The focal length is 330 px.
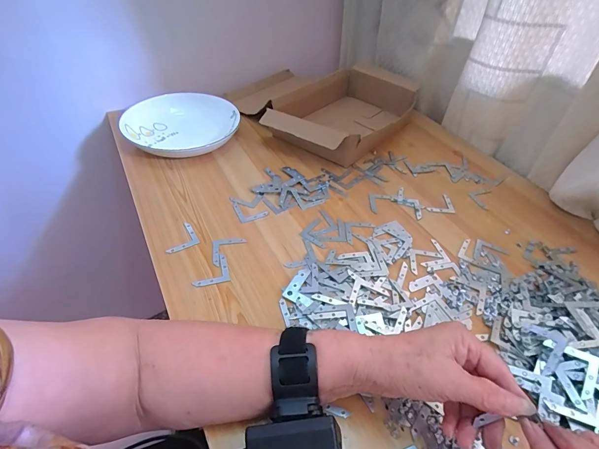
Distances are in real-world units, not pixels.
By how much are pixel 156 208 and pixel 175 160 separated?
13.4 cm

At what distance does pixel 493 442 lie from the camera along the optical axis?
9.33 inches

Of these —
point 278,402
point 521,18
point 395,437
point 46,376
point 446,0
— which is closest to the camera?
point 46,376

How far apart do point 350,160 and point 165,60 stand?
16.61 inches

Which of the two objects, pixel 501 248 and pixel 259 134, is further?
pixel 259 134

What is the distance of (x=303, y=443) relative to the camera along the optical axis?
0.242 meters

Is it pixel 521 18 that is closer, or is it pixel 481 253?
pixel 481 253

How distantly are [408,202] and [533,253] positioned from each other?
0.181 m

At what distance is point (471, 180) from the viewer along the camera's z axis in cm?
58.4

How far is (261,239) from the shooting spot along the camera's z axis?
1.457 feet

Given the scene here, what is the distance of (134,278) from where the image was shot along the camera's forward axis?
618 mm

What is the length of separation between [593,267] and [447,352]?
350 mm

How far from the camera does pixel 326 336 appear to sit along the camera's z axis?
0.268 m

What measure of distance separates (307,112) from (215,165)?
30.0cm

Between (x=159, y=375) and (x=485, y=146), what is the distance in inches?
26.94

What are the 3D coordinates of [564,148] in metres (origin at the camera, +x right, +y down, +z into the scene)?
(0.407, -0.117, 0.510)

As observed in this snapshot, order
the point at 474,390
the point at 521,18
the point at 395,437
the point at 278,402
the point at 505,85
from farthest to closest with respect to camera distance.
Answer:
the point at 505,85, the point at 521,18, the point at 395,437, the point at 278,402, the point at 474,390

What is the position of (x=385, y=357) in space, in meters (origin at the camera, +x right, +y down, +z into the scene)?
(0.065, 0.100, 0.249)

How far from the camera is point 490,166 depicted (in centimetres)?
61.9

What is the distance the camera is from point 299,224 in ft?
1.550

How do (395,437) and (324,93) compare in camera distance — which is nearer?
(395,437)

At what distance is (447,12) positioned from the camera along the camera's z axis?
2.207ft

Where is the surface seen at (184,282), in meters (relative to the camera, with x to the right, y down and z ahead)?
(-0.133, 0.068, 0.386)
